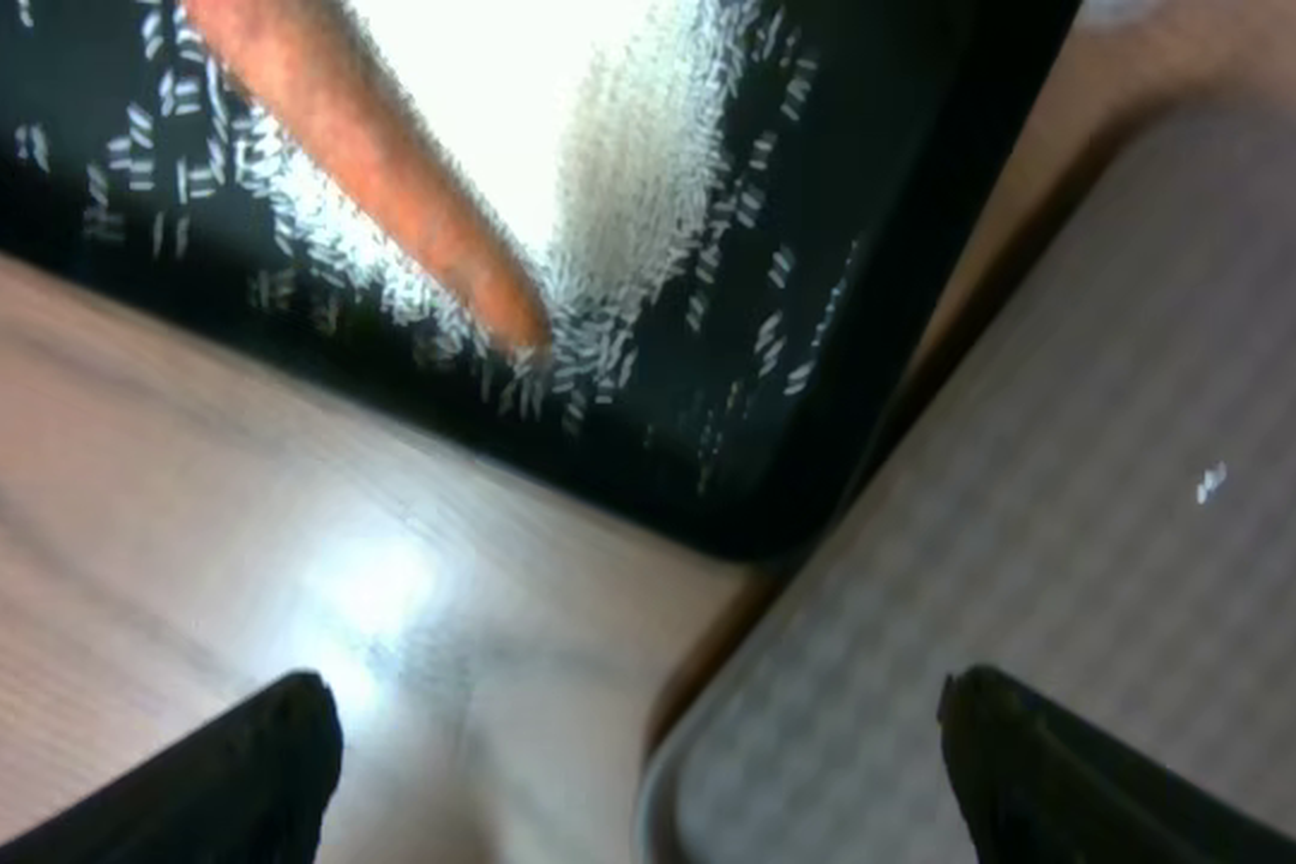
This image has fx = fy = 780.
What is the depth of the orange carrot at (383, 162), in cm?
20.9
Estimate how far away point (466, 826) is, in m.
0.245
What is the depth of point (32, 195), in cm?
21.0
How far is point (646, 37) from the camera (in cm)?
21.6
